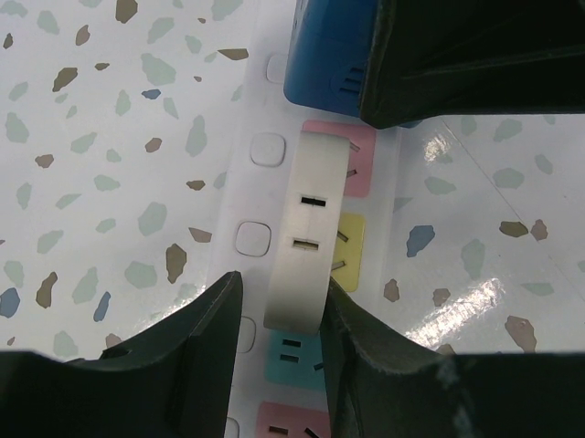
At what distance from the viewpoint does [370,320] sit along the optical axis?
92 millimetres

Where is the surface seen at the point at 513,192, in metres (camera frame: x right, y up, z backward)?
(0.111, 0.015, -0.183)

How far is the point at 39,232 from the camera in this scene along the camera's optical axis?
0.199 metres

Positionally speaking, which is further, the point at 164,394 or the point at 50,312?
the point at 50,312

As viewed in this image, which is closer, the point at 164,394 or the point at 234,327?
the point at 164,394

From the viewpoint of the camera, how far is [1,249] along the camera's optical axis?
198 millimetres

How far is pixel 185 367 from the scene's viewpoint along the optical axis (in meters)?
0.072

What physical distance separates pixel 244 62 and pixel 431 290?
16.3cm

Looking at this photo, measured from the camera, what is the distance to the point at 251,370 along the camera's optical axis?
0.491 ft

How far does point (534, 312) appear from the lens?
17.3 cm

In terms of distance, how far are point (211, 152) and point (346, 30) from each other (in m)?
0.117

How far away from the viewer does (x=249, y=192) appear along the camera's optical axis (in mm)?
162

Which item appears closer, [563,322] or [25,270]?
[563,322]

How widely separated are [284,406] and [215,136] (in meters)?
0.141

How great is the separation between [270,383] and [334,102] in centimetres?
11.7

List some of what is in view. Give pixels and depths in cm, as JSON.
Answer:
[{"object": "white adapter", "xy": [306, 237], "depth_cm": 10.5}]

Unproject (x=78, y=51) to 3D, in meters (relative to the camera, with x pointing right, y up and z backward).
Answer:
(-0.134, 0.104, -0.215)

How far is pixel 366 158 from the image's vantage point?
16.1cm
